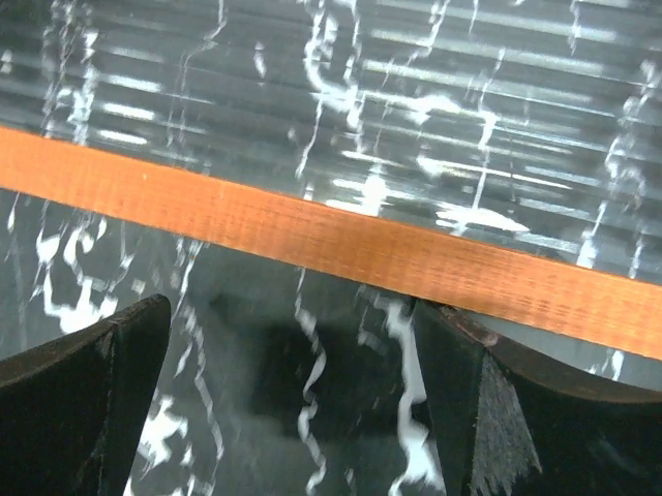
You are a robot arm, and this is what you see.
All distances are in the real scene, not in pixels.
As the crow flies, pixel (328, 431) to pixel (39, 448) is 103 mm.
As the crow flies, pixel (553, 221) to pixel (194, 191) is 123 mm.
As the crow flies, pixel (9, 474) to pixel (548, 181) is 158 mm.
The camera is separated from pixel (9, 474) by 67 mm.
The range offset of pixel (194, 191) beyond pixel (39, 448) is 86 mm.
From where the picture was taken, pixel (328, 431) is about 160 mm away.
